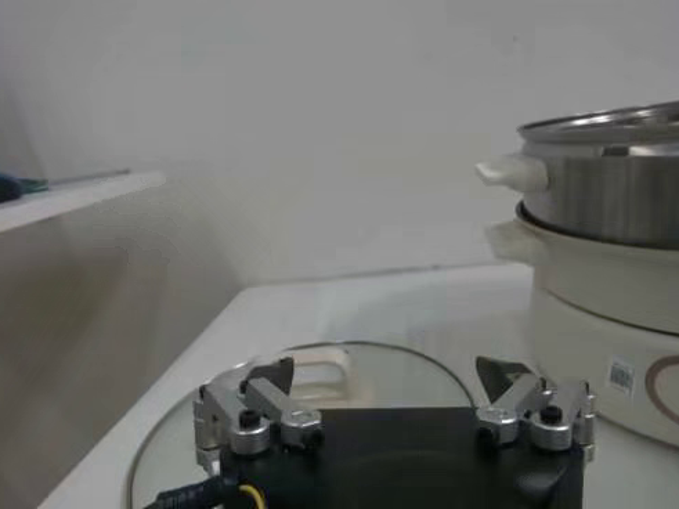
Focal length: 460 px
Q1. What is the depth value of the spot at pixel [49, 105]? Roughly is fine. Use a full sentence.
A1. Seen from the camera, the spot at pixel [49, 105] lies at a depth of 74 centimetres.

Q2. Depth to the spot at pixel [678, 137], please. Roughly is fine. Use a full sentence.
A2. The camera is separated from the spot at pixel [678, 137] by 24 centimetres.

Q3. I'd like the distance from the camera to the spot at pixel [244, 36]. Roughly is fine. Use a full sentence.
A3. The photo places the spot at pixel [244, 36] at a depth of 66 centimetres.

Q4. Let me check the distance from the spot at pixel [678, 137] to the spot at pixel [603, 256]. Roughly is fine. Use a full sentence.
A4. The spot at pixel [678, 137] and the spot at pixel [603, 256] are 9 centimetres apart.

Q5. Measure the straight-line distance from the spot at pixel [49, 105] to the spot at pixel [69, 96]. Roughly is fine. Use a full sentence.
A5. A string stretched from the spot at pixel [49, 105] to the spot at pixel [69, 96] would measure 4 centimetres.

